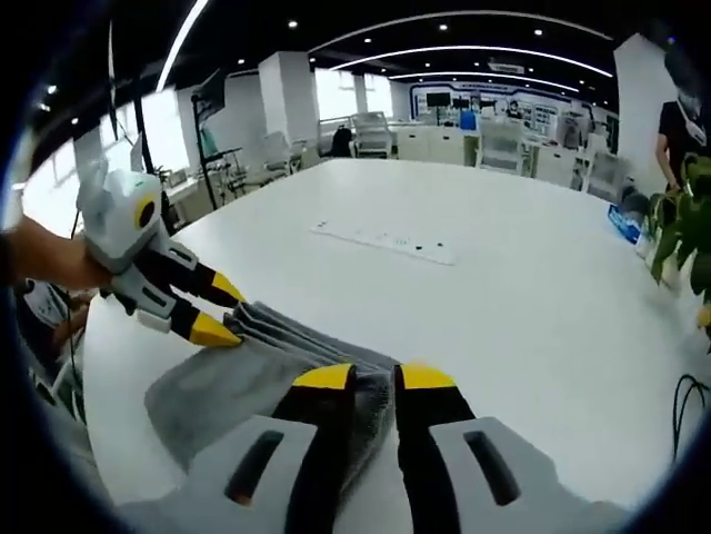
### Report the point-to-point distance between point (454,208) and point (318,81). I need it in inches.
239.7 inches

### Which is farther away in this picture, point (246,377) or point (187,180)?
point (187,180)

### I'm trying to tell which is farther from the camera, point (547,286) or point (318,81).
point (318,81)

